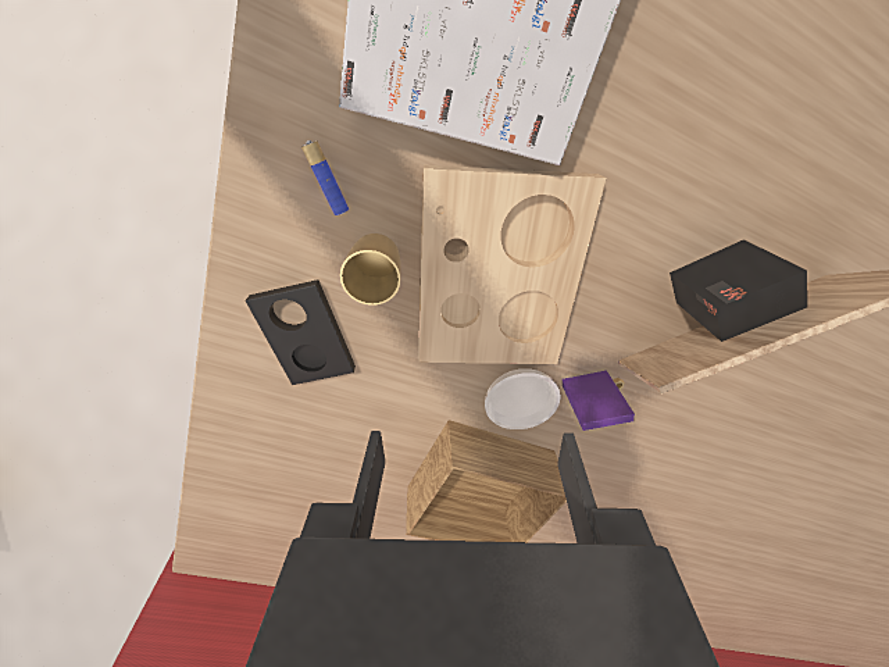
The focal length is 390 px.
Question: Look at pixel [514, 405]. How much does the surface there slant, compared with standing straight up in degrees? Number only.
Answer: 90

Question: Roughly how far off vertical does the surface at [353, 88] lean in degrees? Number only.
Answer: 90

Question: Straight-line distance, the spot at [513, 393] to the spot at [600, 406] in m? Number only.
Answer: 0.08

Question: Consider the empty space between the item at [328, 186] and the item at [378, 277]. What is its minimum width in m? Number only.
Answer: 0.02

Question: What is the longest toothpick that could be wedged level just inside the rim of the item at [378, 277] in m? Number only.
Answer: 0.04

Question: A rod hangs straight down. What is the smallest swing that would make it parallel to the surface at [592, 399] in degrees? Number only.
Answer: 0

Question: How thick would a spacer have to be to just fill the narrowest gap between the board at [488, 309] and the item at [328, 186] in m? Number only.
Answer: 0.05

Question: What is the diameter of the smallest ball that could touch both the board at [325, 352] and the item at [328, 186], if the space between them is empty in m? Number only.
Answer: 0.05

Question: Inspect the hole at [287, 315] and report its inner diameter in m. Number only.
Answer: 0.03

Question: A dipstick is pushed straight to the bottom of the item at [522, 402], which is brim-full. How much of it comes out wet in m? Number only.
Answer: 0.01

